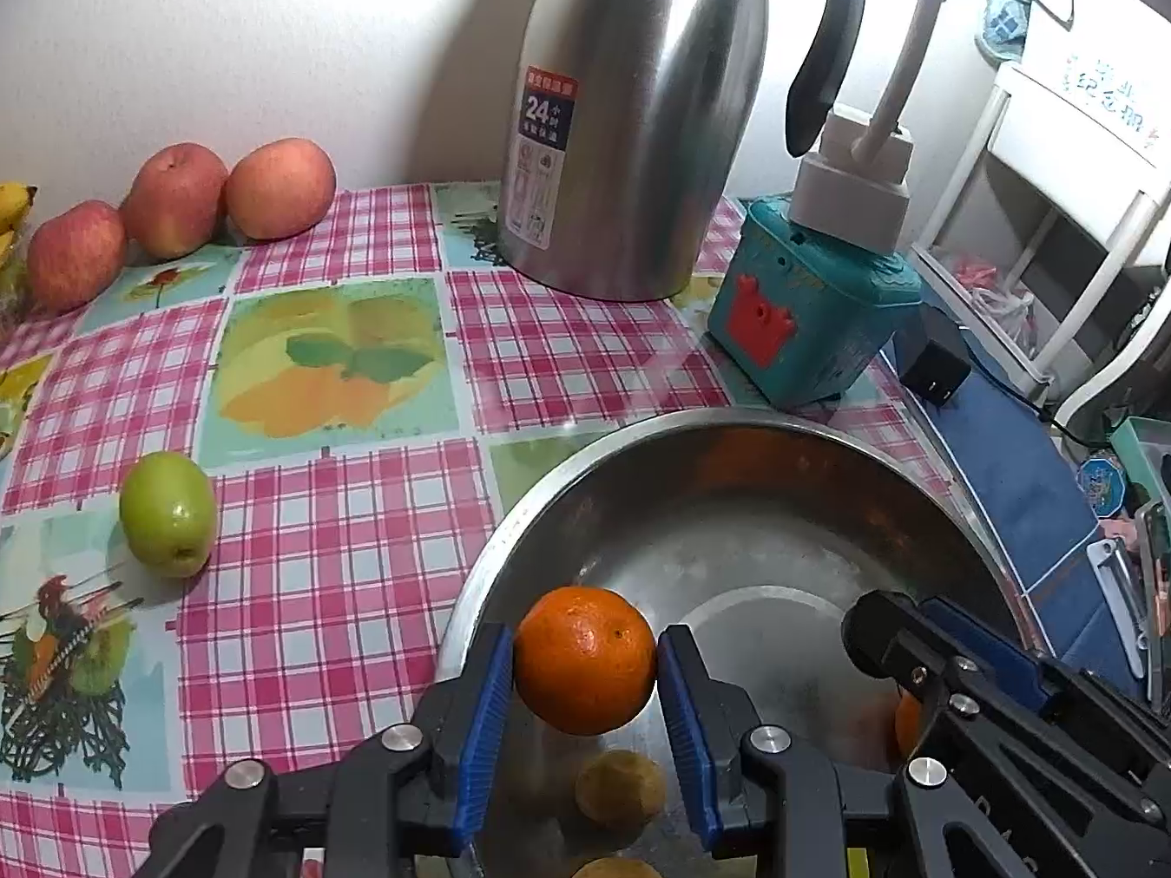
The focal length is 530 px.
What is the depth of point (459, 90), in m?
0.286
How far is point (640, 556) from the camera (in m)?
0.189
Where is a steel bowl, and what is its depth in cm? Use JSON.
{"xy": [745, 527], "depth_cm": 20.5}
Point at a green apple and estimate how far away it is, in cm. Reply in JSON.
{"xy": [167, 494], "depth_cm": 13.5}
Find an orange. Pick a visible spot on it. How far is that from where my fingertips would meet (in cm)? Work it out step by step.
Where the fingertips would meet: at (577, 636), depth ≈ 13.1 cm
Orange: at (586, 647), depth ≈ 11.1 cm
Forward = object depth − fingertip depth = 11.1 − 13.1 = -2.0 cm
Right of the fingertips ≈ 0.2 cm
Down from the fingertips ≈ -0.3 cm
Distance = √(forward² + right² + down²) = √((-2.0)² + 0.2² + (-0.3)²) = 2.0 cm
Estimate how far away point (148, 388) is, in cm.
18.9
